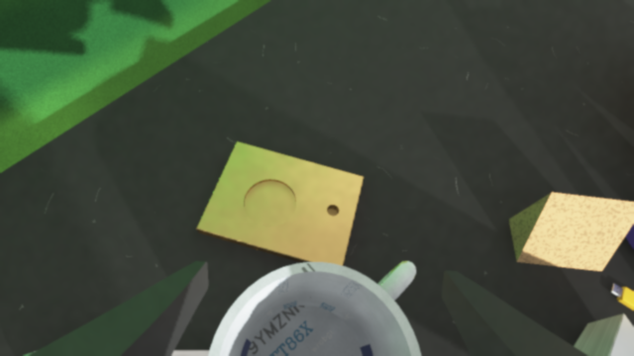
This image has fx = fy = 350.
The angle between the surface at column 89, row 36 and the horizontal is 90 degrees.
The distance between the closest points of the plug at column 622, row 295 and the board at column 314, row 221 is 201 mm.
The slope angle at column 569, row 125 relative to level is 0 degrees.
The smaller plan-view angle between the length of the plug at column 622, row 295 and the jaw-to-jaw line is 33 degrees.
